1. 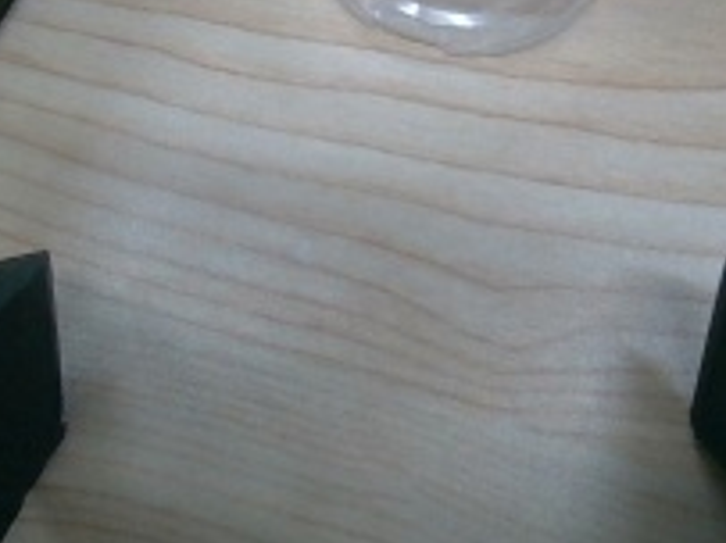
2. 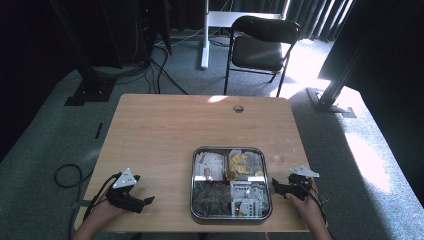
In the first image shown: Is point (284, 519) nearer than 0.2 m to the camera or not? Yes.
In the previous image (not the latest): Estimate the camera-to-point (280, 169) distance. Around 0.117 m.
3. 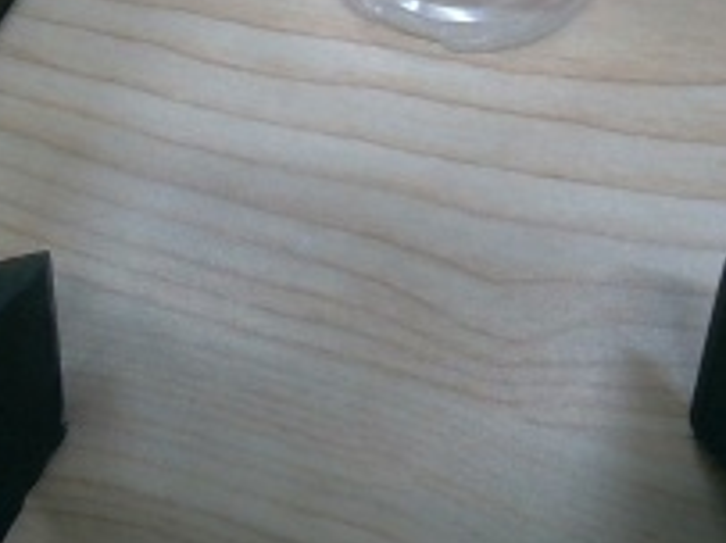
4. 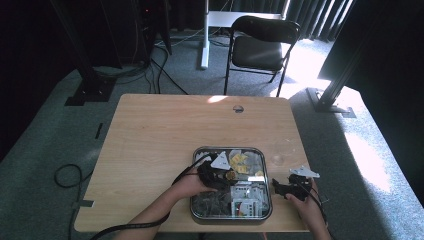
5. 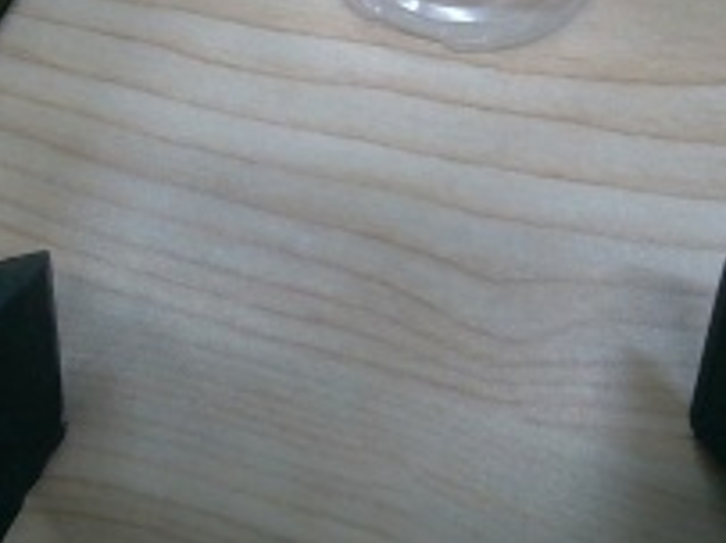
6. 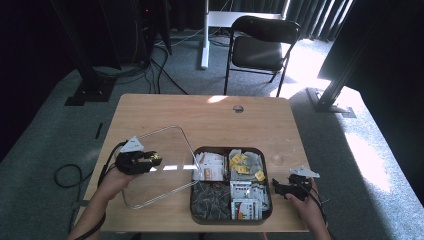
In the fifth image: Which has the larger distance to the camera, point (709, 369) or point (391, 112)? Point (391, 112).
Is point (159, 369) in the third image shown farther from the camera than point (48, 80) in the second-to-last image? No.
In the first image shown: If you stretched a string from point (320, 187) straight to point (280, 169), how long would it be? Around 0.007 m.
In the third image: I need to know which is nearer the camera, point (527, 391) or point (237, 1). Point (527, 391).
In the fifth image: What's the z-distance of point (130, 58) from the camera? Around 0.125 m.
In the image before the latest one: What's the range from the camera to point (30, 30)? Around 0.127 m.
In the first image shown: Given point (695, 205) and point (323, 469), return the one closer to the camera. Point (323, 469).
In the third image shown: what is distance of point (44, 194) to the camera Around 0.112 m.
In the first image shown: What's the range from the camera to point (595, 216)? Around 0.116 m.
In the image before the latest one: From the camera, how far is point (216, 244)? Around 0.110 m.
